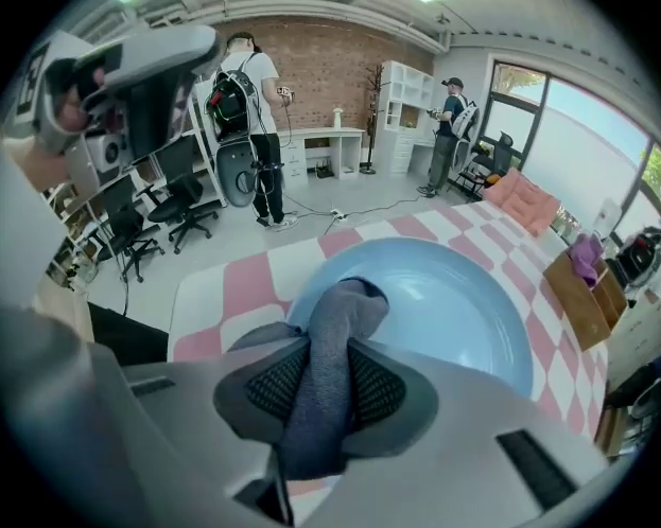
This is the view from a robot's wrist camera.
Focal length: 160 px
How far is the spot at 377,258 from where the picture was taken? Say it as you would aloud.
Nineteen centimetres.
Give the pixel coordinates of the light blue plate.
466,312
